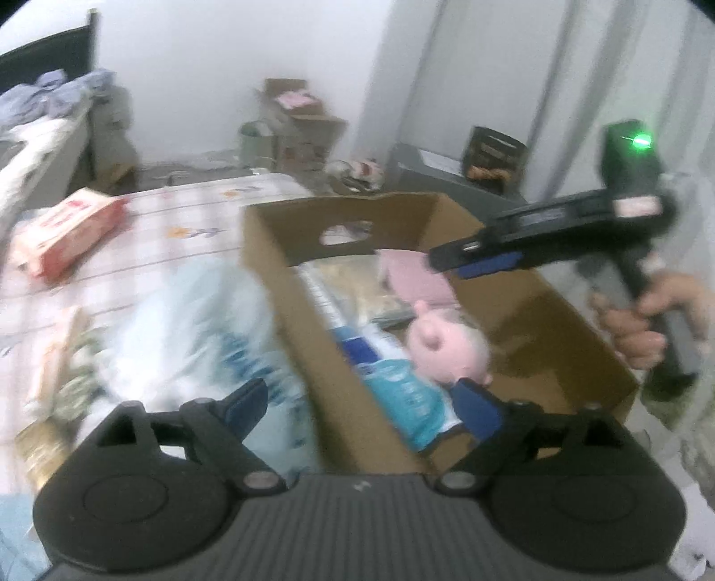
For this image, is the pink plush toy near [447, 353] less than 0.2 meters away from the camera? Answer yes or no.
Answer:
No
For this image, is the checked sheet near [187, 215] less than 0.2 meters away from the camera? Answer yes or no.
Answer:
No
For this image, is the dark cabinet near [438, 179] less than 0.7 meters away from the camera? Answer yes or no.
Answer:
No
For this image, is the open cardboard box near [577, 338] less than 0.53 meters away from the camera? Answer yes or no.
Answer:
Yes
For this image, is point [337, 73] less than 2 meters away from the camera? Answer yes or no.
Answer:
Yes
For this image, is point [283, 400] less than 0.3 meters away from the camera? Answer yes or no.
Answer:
Yes
